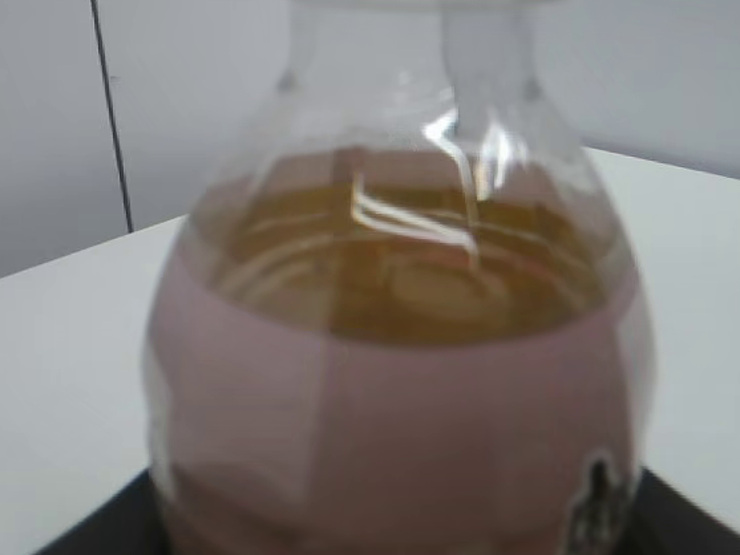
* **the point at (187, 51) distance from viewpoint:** 52.6 centimeters
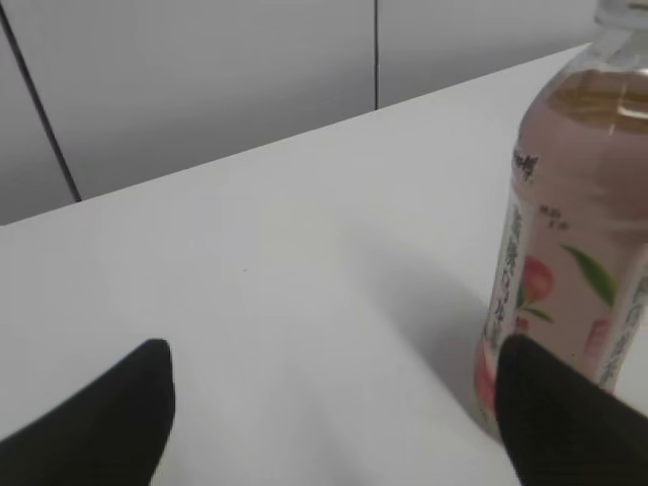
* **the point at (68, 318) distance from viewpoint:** 35.4 centimeters
